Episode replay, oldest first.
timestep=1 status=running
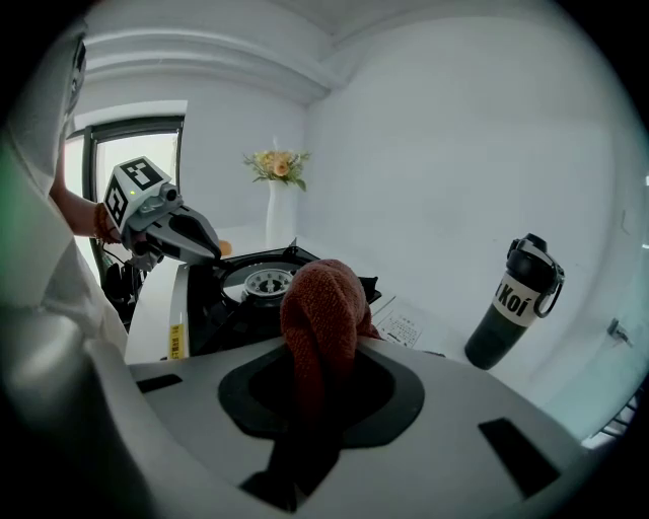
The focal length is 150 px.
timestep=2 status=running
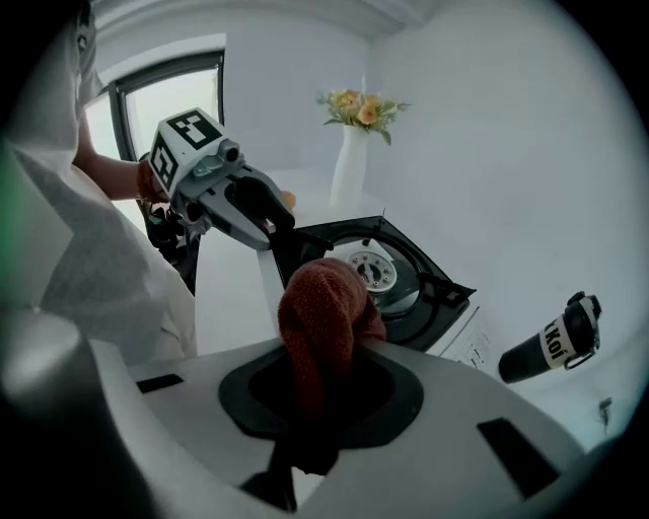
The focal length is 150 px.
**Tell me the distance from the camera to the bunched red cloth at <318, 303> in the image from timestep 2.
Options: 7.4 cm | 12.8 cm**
7.4 cm

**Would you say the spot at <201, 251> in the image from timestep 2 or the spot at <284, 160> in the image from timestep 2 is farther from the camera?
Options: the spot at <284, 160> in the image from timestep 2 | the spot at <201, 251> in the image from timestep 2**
the spot at <284, 160> in the image from timestep 2

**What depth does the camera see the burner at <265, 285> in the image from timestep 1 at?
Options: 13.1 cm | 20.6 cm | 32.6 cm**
20.6 cm

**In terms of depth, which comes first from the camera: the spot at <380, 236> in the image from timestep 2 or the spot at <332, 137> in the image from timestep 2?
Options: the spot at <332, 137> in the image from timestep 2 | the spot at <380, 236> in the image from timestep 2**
the spot at <380, 236> in the image from timestep 2

